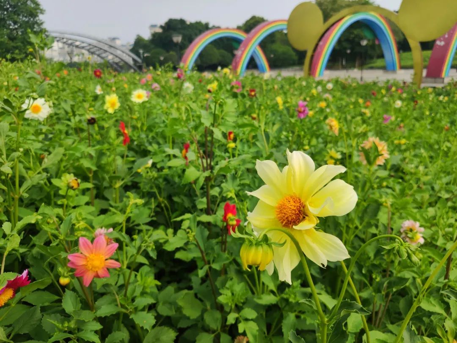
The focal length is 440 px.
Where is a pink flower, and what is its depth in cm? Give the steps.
Location: (93, 259)
Opposite edges: (74, 273), (116, 243)
Size in the image = sqrt((116 - 74)^2 + (273 - 243)^2) = 52 px
Actual size ≈ 6.1 cm
Distance = focal length * actual size / size in the image = 440 * 6.1 / 52 = 51.6 cm
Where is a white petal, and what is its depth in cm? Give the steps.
Location: (333, 199)
Opposite edges: (309, 208), (355, 192)
Size in the image = sqrt((355 - 309)^2 + (208 - 192)^2) = 49 px
Actual size ≈ 4.1 cm
Distance = focal length * actual size / size in the image = 440 * 4.1 / 49 = 36.8 cm
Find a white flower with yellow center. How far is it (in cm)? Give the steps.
Location: (301, 210)
Opposite edges: (291, 283), (297, 151)
Size in the image = sqrt((297 - 291)^2 + (283 - 151)^2) = 132 px
Actual size ≈ 11.6 cm
Distance = focal length * actual size / size in the image = 440 * 11.6 / 132 = 38.7 cm
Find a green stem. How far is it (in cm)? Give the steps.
Location: (352, 266)
Opposite edges: (328, 319), (382, 234)
Size in the image = sqrt((382 - 328)^2 + (319 - 234)^2) = 101 px
Actual size ≈ 8.4 cm
Distance = focal length * actual size / size in the image = 440 * 8.4 / 101 = 36.6 cm
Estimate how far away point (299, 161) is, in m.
0.39
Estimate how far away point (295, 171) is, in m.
0.38
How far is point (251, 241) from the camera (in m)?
0.36
